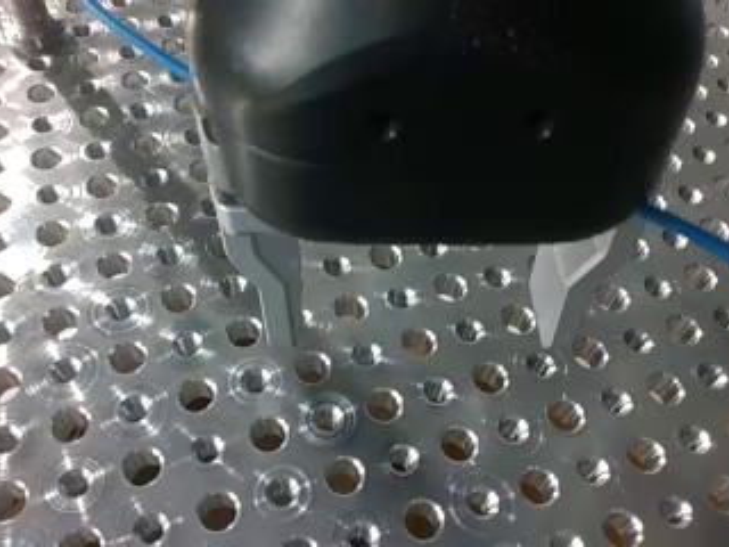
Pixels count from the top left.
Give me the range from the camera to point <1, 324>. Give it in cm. 17.2 cm.
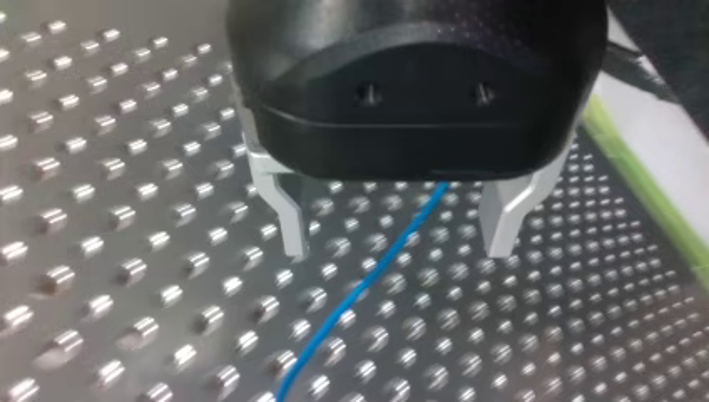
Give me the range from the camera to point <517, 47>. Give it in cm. 7.2 cm.
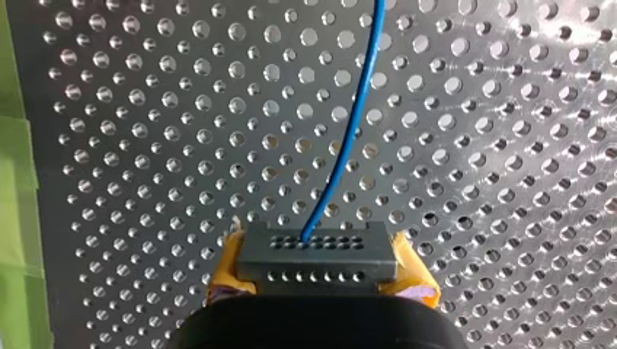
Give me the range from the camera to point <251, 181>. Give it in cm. 27.0 cm.
